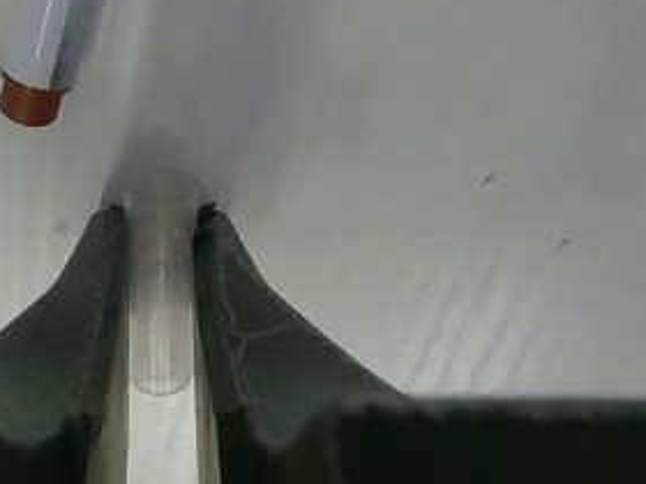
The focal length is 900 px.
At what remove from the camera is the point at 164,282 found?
0.156 metres

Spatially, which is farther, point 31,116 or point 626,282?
point 626,282

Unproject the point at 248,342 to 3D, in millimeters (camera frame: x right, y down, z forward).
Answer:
(-8, 10, 92)

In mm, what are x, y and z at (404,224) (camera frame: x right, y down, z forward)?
(13, -3, 156)

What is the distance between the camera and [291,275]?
0.159 m

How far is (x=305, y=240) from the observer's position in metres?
0.155

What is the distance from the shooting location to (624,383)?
18.8 centimetres

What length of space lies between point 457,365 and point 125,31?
0.301ft

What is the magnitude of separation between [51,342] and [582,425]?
0.063m

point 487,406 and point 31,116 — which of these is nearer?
point 487,406

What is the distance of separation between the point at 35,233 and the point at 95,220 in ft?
0.059

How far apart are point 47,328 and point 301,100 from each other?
0.197 ft

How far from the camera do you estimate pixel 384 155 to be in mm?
146

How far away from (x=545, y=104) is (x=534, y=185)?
0.60 inches

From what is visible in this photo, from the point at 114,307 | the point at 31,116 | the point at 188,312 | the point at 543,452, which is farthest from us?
the point at 188,312

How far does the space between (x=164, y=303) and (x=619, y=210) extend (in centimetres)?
7.8

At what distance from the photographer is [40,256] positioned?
0.489 feet

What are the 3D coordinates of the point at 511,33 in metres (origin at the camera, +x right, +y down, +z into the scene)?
(0.027, -0.031, 0.135)

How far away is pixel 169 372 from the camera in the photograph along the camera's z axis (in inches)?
6.67

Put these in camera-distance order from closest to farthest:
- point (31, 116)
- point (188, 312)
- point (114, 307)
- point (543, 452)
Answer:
point (543, 452)
point (114, 307)
point (31, 116)
point (188, 312)

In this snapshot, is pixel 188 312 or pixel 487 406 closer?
pixel 487 406

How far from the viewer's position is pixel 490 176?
0.152m

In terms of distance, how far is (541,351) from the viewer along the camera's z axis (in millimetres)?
179
